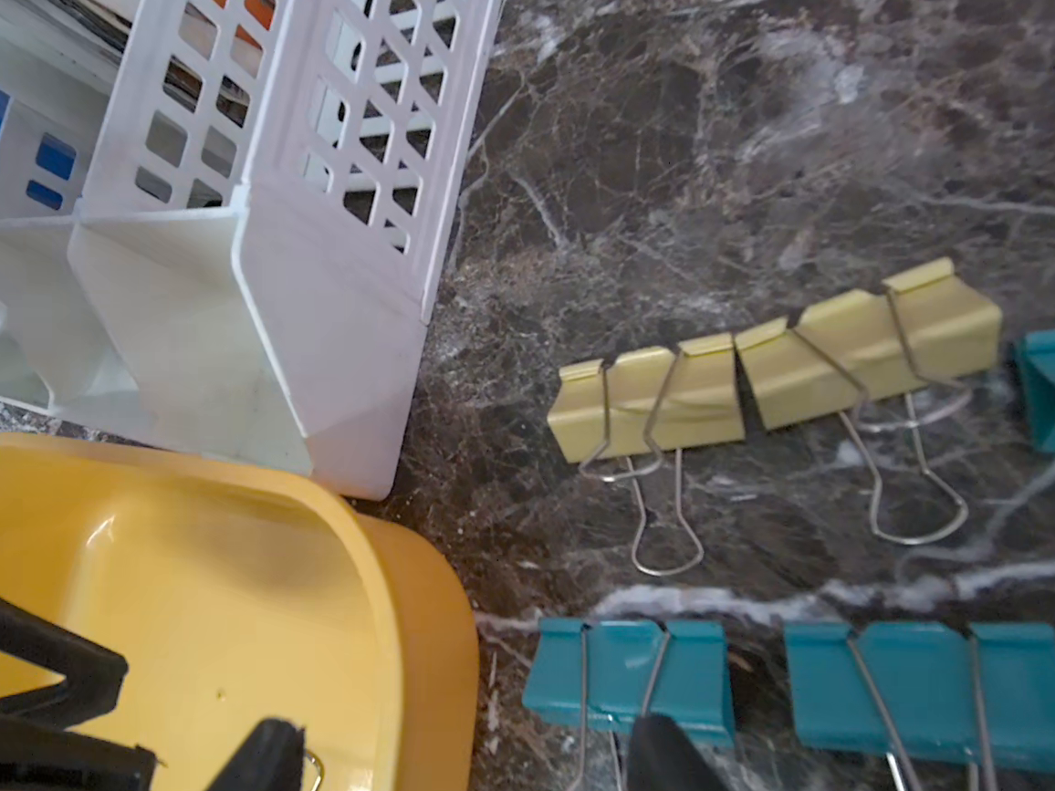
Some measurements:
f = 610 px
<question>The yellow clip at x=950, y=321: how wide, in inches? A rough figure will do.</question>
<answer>1 inch</answer>
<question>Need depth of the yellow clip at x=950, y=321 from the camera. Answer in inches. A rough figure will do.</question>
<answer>5 inches</answer>
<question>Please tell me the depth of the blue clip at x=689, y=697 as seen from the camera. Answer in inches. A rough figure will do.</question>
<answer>6 inches</answer>
